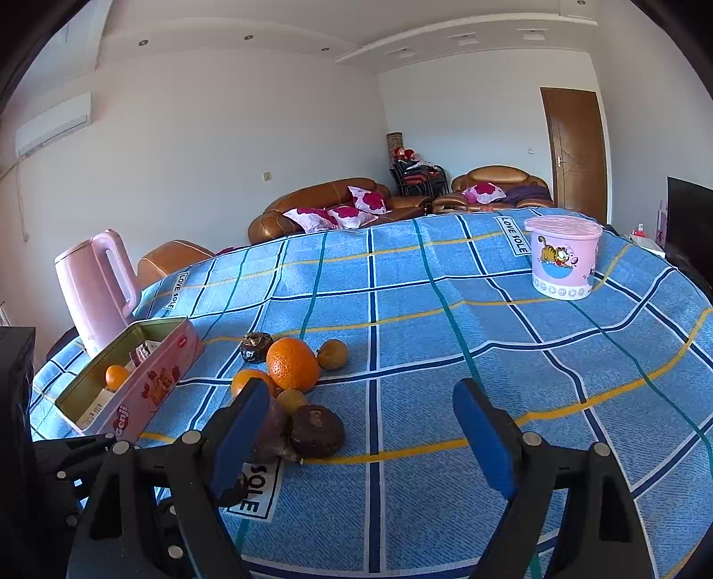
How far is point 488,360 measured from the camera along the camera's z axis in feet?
0.643

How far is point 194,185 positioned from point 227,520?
104.38 inches

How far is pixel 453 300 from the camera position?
0.290 m

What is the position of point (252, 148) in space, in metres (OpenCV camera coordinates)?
(-1.115, -1.639, 2.335)

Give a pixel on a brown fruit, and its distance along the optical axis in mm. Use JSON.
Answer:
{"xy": [317, 430], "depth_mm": 155}

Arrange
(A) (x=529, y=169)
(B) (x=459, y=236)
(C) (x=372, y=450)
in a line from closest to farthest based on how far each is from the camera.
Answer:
1. (C) (x=372, y=450)
2. (B) (x=459, y=236)
3. (A) (x=529, y=169)

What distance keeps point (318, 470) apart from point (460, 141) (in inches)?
174.65

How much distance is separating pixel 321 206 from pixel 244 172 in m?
0.913

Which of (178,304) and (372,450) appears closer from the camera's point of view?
(372,450)

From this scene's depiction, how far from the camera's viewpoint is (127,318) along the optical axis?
39.4cm

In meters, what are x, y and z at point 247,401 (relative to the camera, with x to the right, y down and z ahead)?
(-0.043, 0.036, 0.094)

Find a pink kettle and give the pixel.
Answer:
(96, 290)

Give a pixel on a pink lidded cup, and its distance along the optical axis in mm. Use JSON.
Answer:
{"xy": [564, 258], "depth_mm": 237}

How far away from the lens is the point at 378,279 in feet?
1.240

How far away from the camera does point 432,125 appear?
11.520 feet

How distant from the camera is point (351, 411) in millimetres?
190

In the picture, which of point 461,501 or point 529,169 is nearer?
point 461,501

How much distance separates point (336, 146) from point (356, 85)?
131.4 cm

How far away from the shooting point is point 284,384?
19.8cm

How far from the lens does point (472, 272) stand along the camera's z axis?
0.356 m
